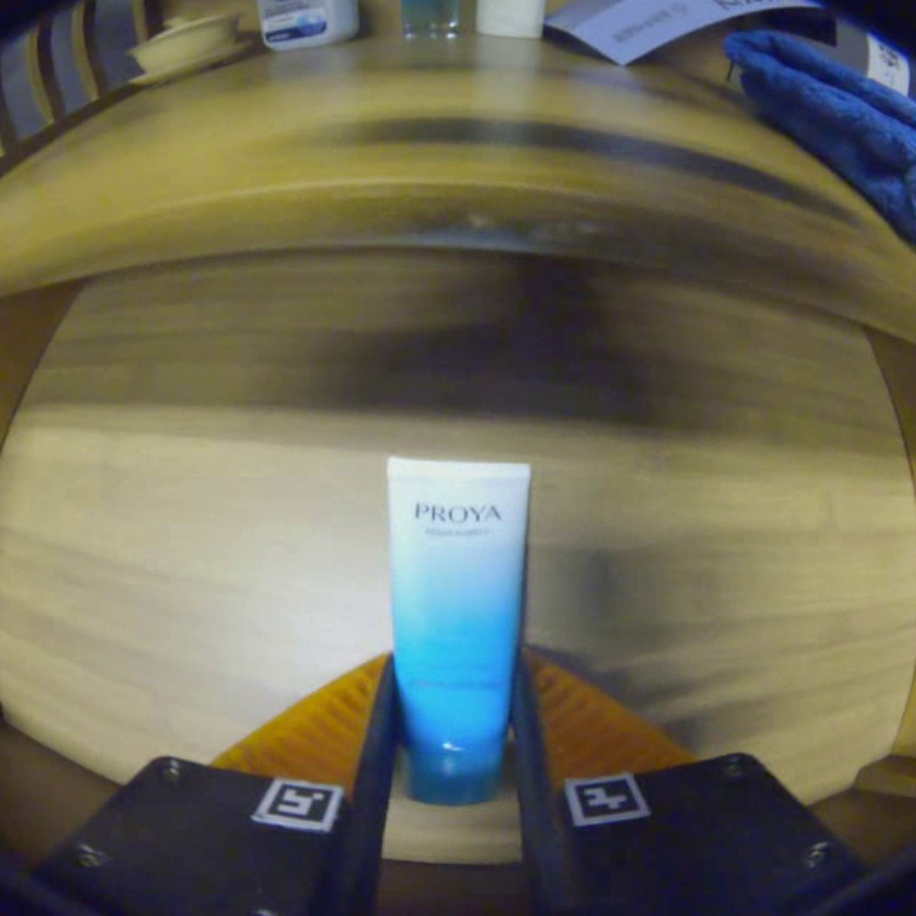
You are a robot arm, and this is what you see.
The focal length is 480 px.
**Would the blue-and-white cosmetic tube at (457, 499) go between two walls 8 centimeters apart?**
Yes.

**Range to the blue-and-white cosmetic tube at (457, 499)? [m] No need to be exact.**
0.11 meters.

